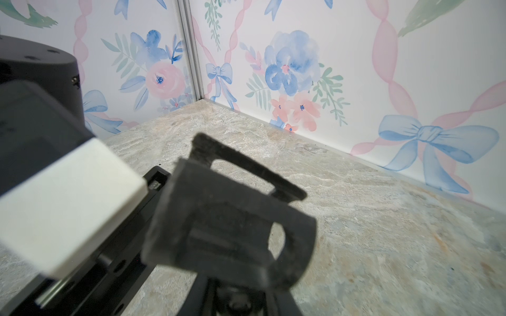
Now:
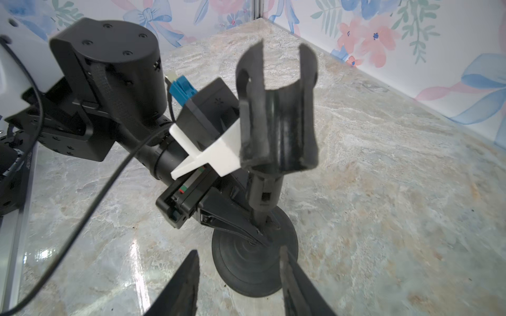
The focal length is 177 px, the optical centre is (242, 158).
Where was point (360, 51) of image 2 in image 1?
[293, 120]
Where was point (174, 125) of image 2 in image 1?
moved
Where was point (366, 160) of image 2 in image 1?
[334, 232]
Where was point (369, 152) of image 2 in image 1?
[333, 221]
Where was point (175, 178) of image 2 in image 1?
out of view
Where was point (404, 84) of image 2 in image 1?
[338, 143]
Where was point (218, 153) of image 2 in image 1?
moved
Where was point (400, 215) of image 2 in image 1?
[393, 300]
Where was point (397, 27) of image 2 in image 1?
[316, 100]
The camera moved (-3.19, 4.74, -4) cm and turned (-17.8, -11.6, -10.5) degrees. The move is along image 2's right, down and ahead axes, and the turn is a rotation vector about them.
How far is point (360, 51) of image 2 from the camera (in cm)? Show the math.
Same point in image 1: (293, 120)
Lens distortion: small, but non-square pixels can throw off triangulation
Estimated depth ≈ 44.2 cm
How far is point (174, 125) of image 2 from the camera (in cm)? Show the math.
Same point in image 1: it moved, so can't triangulate
Estimated depth ≈ 11.1 cm
